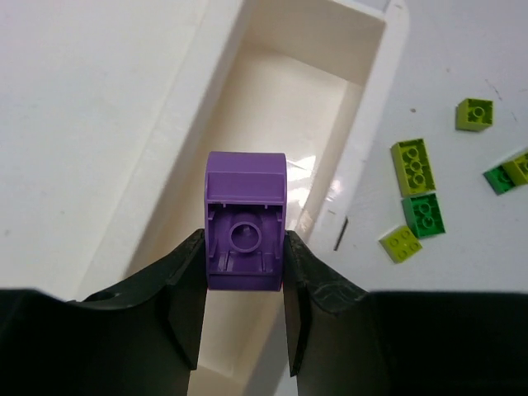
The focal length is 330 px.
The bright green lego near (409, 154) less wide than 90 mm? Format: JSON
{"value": true}
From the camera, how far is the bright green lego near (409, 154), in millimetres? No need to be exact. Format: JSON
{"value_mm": 387}
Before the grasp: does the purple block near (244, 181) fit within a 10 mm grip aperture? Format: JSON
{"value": false}
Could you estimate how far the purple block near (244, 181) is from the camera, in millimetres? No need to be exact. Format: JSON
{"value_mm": 128}
